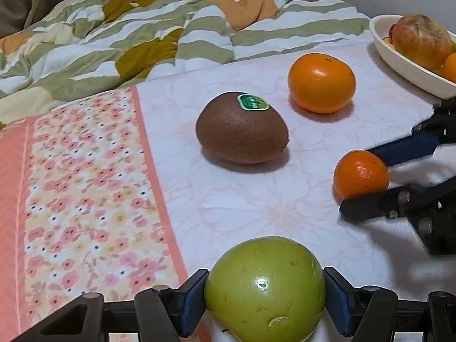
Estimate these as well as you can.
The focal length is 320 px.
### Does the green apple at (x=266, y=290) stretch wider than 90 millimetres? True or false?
false

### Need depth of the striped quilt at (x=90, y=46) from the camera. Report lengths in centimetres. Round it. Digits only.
66

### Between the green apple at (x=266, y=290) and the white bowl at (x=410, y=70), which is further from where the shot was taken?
white bowl

